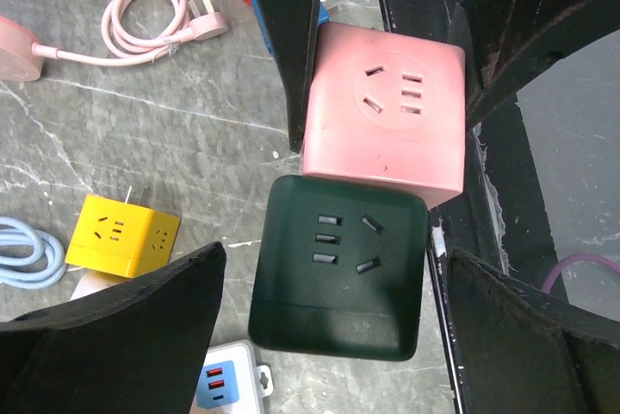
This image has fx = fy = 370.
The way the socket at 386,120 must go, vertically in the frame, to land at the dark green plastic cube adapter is down.
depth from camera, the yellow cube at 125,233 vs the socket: farther
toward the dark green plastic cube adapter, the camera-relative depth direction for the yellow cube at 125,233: closer
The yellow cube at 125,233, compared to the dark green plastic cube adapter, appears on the left side in the image.
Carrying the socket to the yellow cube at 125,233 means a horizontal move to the left in the frame.
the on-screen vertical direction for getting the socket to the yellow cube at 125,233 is down
